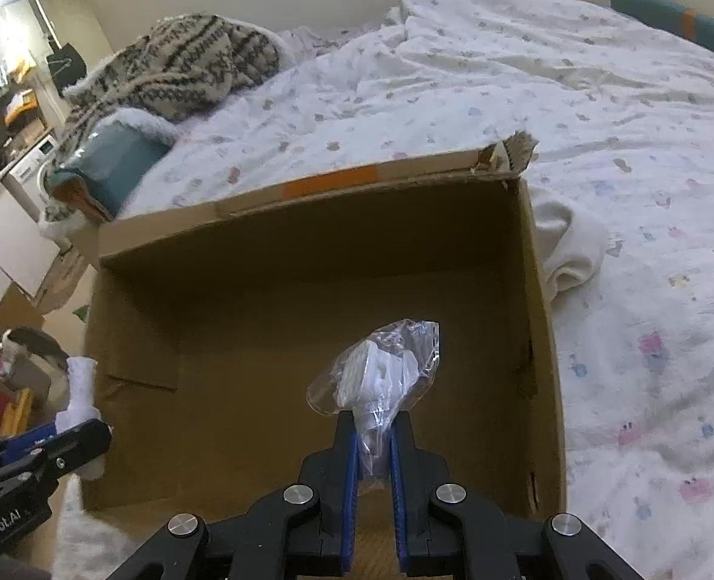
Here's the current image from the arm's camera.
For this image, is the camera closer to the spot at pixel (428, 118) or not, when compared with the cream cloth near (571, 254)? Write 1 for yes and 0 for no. 0
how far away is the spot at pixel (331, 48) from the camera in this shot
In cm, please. 111.4 cm
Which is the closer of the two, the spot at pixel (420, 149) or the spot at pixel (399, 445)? the spot at pixel (399, 445)
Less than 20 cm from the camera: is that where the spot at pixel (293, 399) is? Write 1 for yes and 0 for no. 0
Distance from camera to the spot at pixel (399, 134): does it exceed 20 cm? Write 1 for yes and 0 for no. 1
